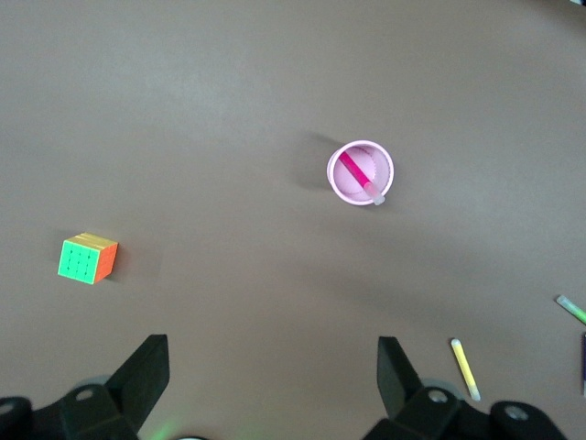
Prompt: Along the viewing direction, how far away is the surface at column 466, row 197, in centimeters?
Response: It's 60.4 cm away.

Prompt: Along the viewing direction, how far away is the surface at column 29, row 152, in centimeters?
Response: It's 59.2 cm away.

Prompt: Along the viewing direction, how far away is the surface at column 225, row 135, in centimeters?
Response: It's 58.6 cm away.

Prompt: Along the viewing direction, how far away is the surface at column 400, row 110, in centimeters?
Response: It's 57.8 cm away.

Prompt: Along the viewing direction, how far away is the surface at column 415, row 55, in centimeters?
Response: It's 56.2 cm away.

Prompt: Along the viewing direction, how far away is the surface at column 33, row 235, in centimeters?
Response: It's 61.8 cm away.

